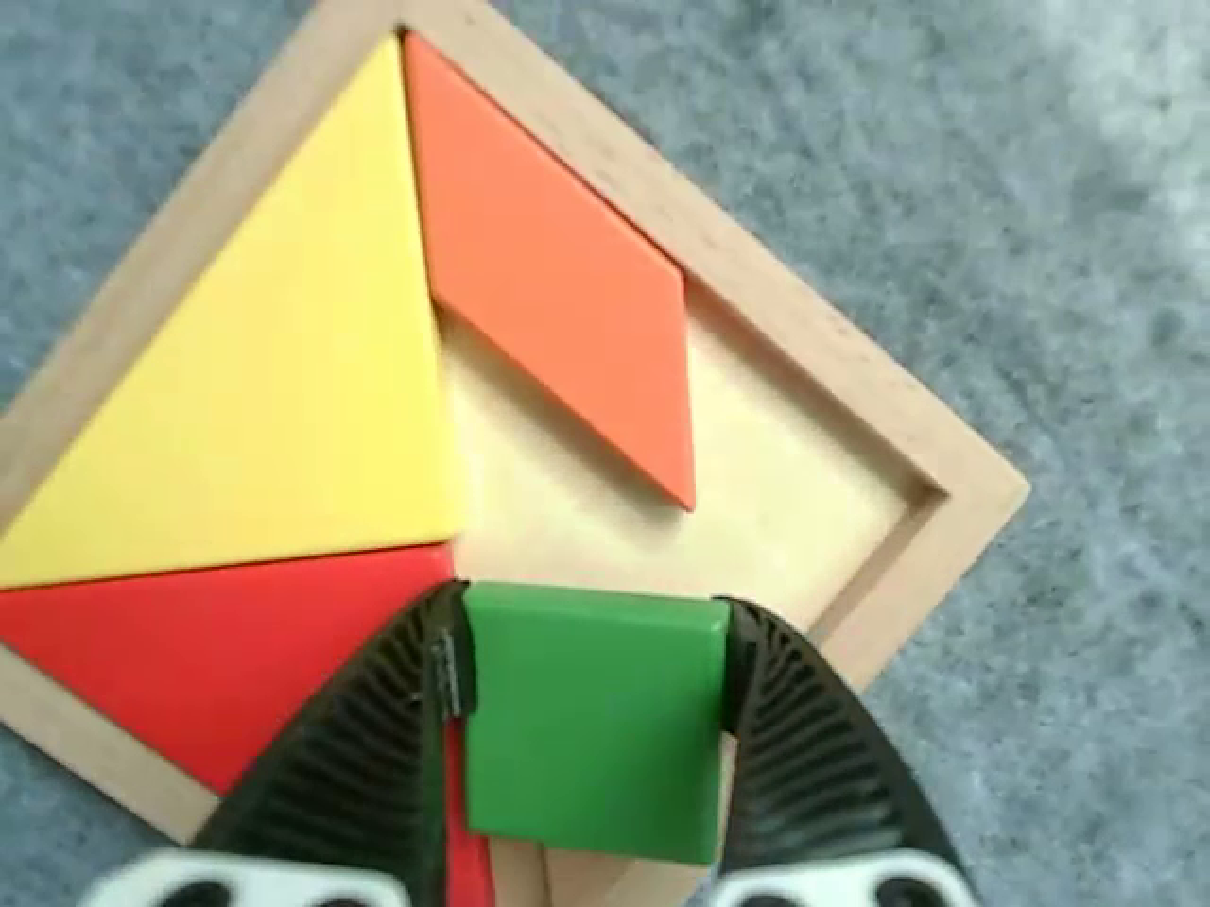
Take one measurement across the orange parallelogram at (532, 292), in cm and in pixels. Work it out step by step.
Real size ≈ 2.5 cm
Endpoints: (489, 341), (610, 205)
Size in pixels = √((610 - 489)² + (341 - 205)²) = 182 px
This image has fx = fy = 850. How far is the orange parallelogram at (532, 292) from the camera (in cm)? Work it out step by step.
Depth = focal length · real size / size in pixels = 850 · 2.5 / 182 = 11.7 cm
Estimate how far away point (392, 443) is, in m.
0.120
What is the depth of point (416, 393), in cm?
12.0
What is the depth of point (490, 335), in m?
0.119
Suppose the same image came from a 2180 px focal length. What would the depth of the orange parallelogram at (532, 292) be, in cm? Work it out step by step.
Depth = focal length · real size / size in pixels = 2180 · 2.5 / 182 = 29.9 cm
